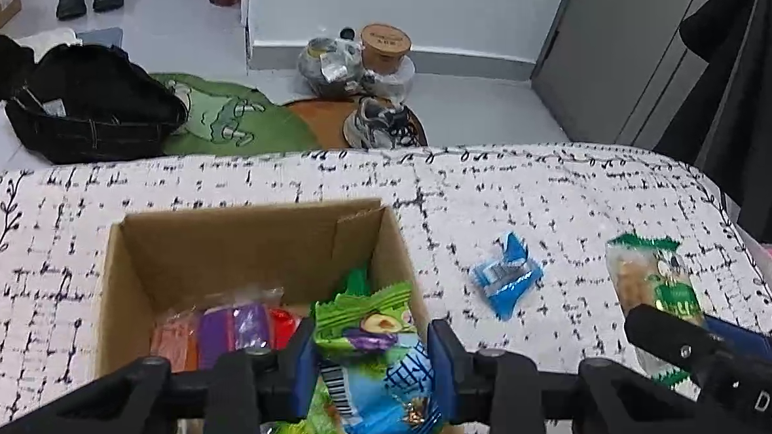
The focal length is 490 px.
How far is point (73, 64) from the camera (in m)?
0.837
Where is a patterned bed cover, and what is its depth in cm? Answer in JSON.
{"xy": [577, 197], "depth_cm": 42.6}
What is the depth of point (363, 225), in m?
0.278
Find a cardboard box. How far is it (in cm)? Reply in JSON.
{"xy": [250, 236], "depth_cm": 26.6}
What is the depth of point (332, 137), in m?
1.152
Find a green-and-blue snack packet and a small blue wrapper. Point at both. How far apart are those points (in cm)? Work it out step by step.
Green-and-blue snack packet: at (374, 367), depth ~ 13.3 cm
Small blue wrapper: at (505, 279), depth ~ 34.2 cm
Difference across the image ~ 9.5 cm
Depth difference = 34.2 - 13.3 = 20.9 cm
Total distance = sqrt(difference across the image**2 + depth difference**2) = sqrt(9.5**2 + 20.9**2) = 23.0 cm
